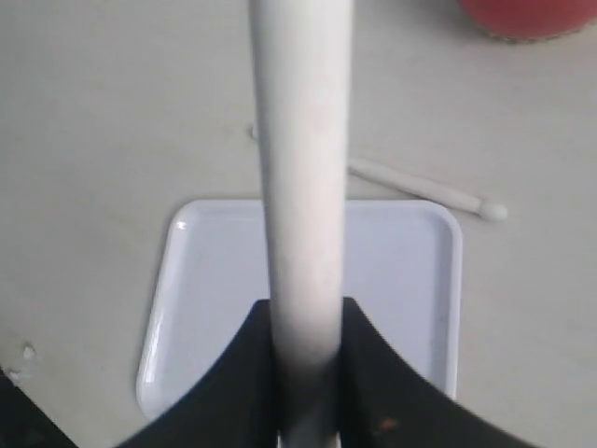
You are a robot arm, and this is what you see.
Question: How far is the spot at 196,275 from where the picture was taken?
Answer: ~0.416 m

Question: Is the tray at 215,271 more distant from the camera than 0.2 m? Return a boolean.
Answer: True

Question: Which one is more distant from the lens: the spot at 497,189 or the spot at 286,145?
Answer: The spot at 497,189

